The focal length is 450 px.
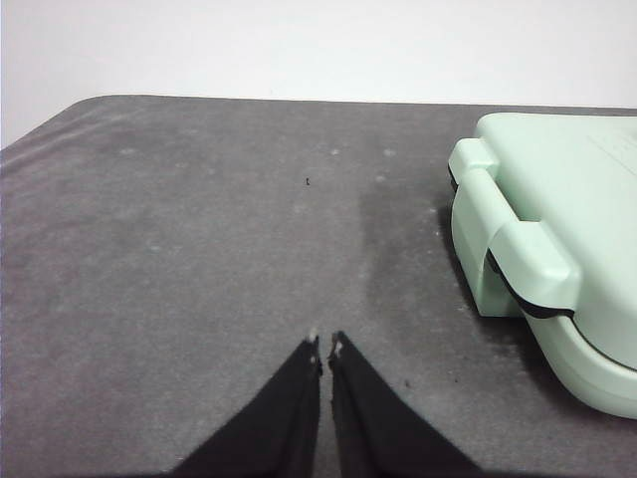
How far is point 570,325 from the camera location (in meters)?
0.217

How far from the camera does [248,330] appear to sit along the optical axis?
0.943 feet

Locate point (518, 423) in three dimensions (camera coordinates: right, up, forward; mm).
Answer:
(100, -96, 236)

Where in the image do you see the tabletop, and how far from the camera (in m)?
(200, 259), 0.348 m

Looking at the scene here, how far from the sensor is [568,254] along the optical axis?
0.223 metres

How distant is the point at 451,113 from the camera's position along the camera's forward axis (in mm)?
652

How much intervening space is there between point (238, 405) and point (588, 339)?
17.5cm

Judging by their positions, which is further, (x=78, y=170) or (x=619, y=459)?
(x=78, y=170)

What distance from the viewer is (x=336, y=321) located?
29.6cm

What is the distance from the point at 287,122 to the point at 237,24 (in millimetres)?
161

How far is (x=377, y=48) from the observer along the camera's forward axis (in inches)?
25.66

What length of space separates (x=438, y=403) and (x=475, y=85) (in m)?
0.567

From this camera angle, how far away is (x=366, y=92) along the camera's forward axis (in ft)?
2.255

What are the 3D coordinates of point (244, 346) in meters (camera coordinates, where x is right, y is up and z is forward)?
(-0.050, -0.065, 0.277)

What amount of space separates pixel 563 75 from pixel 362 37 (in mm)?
305

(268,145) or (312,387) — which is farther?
(268,145)

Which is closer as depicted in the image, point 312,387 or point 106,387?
point 312,387

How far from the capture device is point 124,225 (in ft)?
1.271
